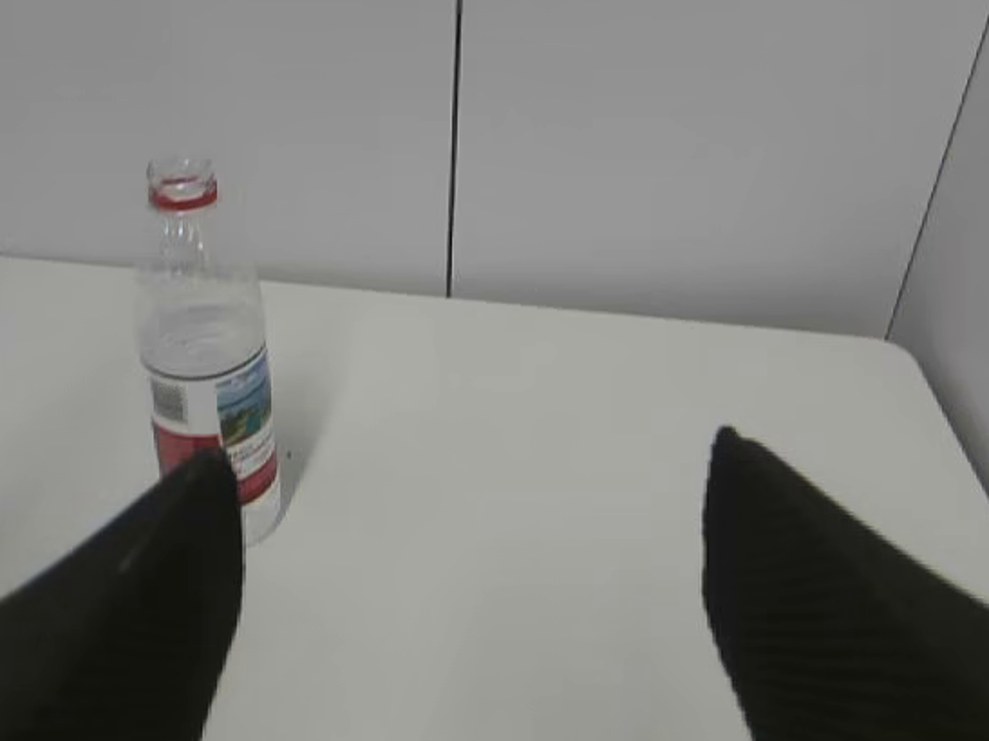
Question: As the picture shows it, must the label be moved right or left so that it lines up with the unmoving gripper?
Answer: right

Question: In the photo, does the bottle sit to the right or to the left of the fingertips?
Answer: left

